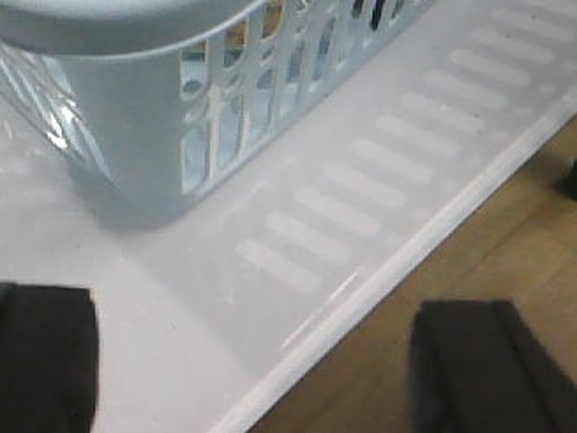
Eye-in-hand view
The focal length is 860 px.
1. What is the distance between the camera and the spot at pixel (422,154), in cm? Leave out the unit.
41.8
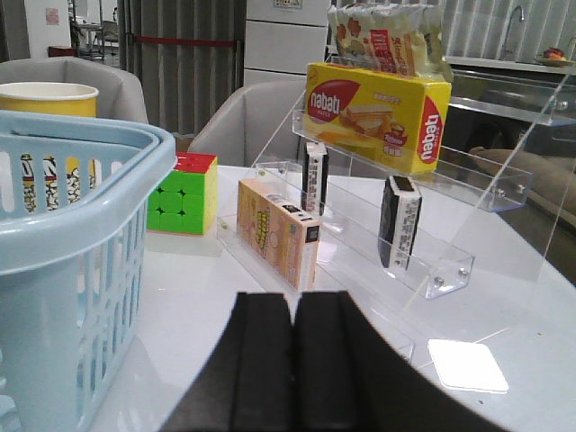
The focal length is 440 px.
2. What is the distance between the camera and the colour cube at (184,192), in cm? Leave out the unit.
58.0
